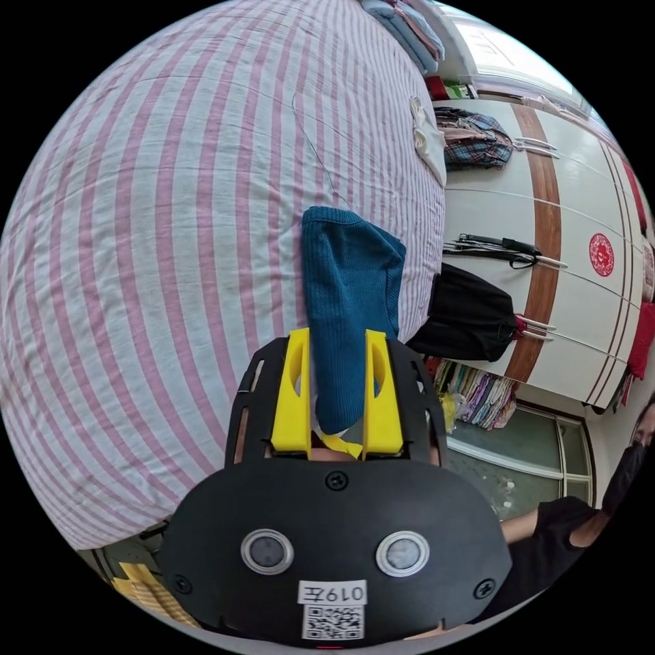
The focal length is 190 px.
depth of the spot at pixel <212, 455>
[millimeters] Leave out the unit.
194
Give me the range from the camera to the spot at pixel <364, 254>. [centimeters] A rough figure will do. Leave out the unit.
31
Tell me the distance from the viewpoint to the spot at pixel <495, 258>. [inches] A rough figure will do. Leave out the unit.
46
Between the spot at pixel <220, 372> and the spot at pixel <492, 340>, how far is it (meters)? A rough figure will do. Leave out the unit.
1.80
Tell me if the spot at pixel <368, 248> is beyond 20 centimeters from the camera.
yes
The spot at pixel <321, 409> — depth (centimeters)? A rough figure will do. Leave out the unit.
32
